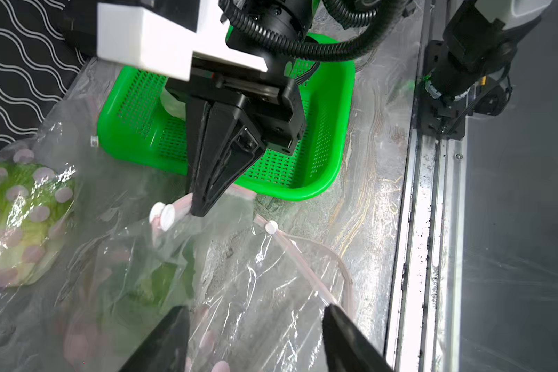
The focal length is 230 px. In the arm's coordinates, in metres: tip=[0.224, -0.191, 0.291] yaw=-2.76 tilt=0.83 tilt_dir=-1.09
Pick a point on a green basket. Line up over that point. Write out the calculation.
Green basket: pixel (141, 135)
Where the gripper would land: (278, 290)
Gap right in the image ≈ -0.237 m
Gap up in the image ≈ 0.245 m
Image right, in the arm's axes = (cos(yaw), sin(yaw)) = (cos(-2.76), sin(-2.76)) = (-0.928, -0.372)
Image up, in the arm's axes = (-sin(yaw), cos(yaw)) = (0.372, -0.928)
Move = gap right · image right + gap up · image up = -0.237 · (-0.928, -0.372) + 0.245 · (0.372, -0.928) = (0.311, -0.139) m
Target = tip + move = (0.224, -0.191) + (0.311, -0.139) = (0.535, -0.330) m
Length of the move = √(0.311² + (-0.139)²) = 0.341 m
Lined up before moving (within 0.02 m)? 0.341 ≥ 0.02, so no
